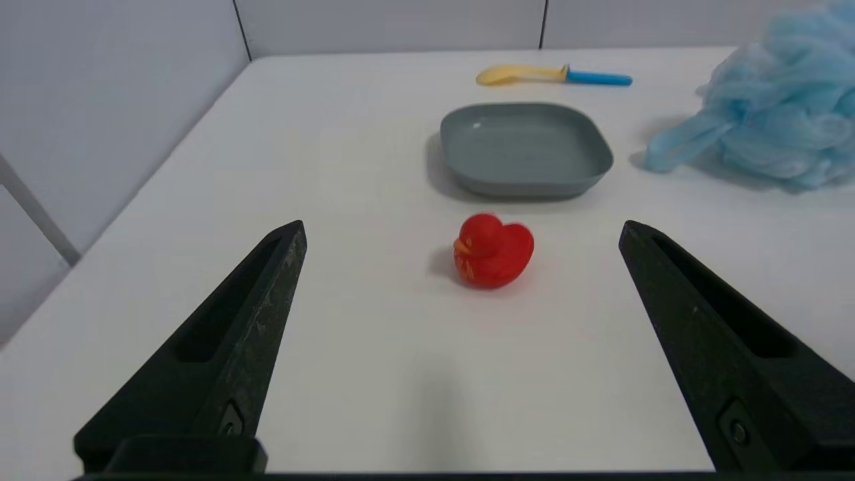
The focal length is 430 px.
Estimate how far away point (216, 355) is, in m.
0.07
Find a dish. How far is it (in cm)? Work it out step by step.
Pixel: (525, 147)
Edges: (441, 150), (610, 150)
Size in pixels = 610 - 441 = 169 px
Actual size ≈ 13.8 cm
Distance = focal length × actual size / size in pixels = 430 × 13.8 / 169 = 35.1 cm
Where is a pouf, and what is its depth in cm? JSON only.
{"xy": [775, 121], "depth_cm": 30.5}
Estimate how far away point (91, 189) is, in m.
0.31
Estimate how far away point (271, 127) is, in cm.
43.5
